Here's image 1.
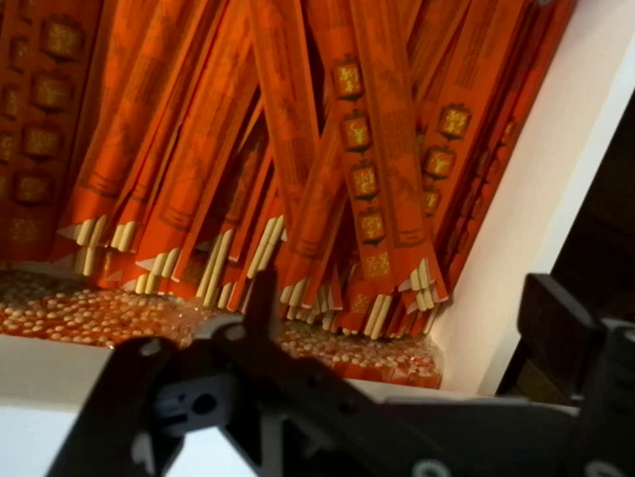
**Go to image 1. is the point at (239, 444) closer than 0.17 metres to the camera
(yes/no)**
yes

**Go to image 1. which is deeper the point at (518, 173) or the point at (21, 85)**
point at (518, 173)

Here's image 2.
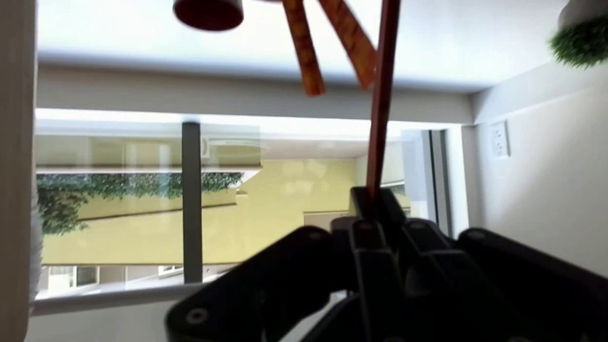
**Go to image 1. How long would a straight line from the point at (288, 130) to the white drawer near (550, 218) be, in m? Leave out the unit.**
0.146

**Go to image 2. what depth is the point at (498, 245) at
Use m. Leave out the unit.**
0.114

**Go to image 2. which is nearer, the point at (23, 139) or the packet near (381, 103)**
packet near (381, 103)

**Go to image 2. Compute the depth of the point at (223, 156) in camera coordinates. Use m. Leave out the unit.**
1.122

